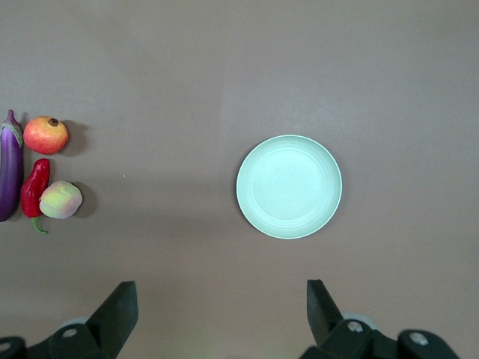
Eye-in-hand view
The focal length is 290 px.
If this photo were rotated a quarter turn anticlockwise, which part would the long purple eggplant end up in, bottom or top?
[A] bottom [B] top
[A] bottom
Which side, left or right, should the arm veer to avoid clipping the red chili at column 35, row 185?
[A] left [B] right
[B] right
If this photo were printed and then turned round through a full circle, which side would the long purple eggplant be on, left or right?
[A] right [B] left
[B] left
